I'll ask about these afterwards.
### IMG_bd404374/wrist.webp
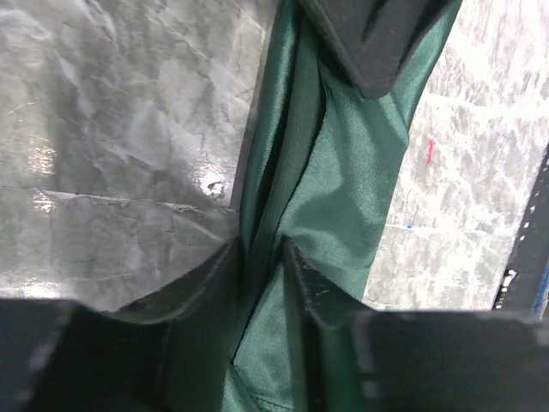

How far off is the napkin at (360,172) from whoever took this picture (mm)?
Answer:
167 millimetres
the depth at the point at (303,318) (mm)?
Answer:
70 millimetres
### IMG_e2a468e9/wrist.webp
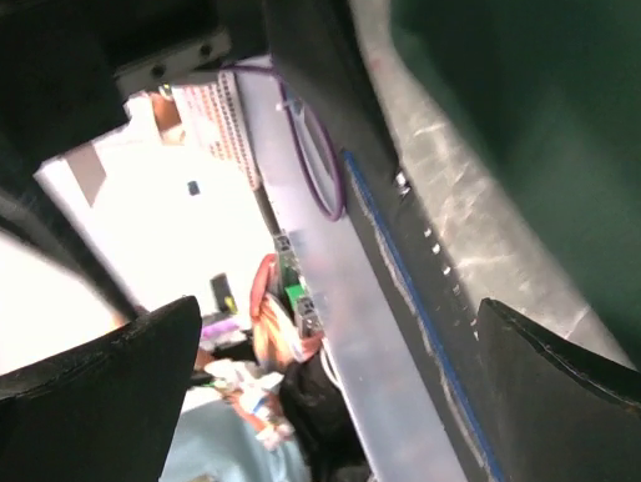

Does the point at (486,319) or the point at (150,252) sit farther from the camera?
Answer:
the point at (150,252)
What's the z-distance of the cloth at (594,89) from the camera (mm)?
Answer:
131 millimetres
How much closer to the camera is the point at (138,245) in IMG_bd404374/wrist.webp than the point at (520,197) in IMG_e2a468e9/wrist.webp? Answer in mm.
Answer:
43 millimetres
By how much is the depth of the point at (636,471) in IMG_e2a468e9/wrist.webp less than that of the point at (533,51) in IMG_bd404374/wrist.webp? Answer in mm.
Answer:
157 millimetres
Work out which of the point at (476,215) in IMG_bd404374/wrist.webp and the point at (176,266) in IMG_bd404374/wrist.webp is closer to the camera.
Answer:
the point at (176,266) in IMG_bd404374/wrist.webp
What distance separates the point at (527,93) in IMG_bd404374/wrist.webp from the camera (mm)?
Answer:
227 millimetres
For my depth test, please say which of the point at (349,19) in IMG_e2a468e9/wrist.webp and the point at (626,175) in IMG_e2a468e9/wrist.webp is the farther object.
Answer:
the point at (349,19) in IMG_e2a468e9/wrist.webp
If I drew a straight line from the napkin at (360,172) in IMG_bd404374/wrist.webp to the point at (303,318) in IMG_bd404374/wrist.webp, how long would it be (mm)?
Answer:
112 millimetres
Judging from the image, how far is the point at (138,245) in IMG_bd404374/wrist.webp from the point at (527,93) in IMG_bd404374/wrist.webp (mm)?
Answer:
263 millimetres
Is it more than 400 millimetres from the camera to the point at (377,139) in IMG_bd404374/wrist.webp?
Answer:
no
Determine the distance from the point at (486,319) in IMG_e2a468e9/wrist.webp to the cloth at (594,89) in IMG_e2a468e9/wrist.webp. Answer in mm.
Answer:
71 millimetres
